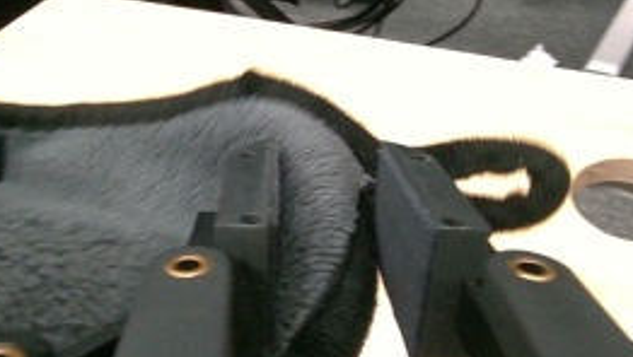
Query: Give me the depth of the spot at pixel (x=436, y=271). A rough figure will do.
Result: 8 cm.
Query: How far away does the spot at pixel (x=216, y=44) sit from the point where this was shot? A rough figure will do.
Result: 40 cm.
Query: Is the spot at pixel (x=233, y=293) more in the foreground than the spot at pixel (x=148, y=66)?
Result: Yes.
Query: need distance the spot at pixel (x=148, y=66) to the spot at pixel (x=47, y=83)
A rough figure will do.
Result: 9 cm.
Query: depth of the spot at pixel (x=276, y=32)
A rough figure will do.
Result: 40 cm.
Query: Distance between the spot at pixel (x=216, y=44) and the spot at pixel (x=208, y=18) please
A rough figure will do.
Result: 4 cm.
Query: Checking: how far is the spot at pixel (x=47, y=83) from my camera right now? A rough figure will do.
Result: 41 cm.
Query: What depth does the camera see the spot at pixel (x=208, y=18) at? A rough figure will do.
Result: 43 cm.
